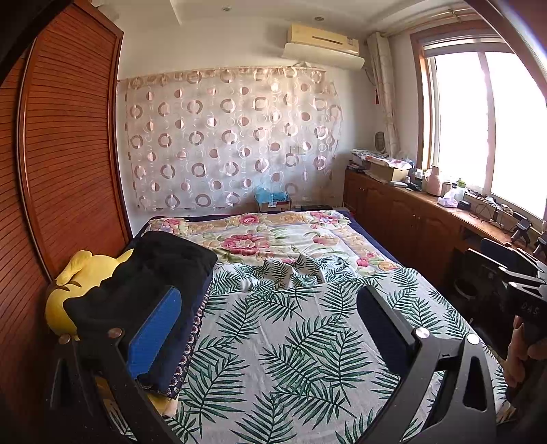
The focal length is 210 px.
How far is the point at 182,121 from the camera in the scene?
5.331ft

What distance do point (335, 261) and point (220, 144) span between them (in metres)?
1.46

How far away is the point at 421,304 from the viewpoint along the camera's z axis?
0.34m

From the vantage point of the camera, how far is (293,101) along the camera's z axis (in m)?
1.73

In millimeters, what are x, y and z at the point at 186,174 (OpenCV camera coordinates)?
(-767, -522, 1836)

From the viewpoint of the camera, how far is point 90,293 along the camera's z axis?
0.685ft

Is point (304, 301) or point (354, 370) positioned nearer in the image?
point (354, 370)

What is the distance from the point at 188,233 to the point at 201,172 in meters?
0.86

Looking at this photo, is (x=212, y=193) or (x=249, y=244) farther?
(x=212, y=193)

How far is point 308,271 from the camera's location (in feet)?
2.84

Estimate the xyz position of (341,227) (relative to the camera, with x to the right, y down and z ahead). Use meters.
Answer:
(0.473, -0.016, 1.311)

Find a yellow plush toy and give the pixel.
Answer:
(73, 283)

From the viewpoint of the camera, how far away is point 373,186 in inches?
66.59

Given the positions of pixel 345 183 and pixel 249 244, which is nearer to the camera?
pixel 249 244

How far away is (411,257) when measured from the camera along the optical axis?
4.271 ft

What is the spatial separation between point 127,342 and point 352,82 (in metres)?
2.49

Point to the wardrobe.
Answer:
(68, 143)

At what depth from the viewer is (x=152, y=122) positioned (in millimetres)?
1562

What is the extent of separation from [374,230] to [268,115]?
142.2 cm

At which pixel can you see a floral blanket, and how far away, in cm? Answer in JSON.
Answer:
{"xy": [273, 235], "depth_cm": 121.6}

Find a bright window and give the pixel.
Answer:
(485, 126)
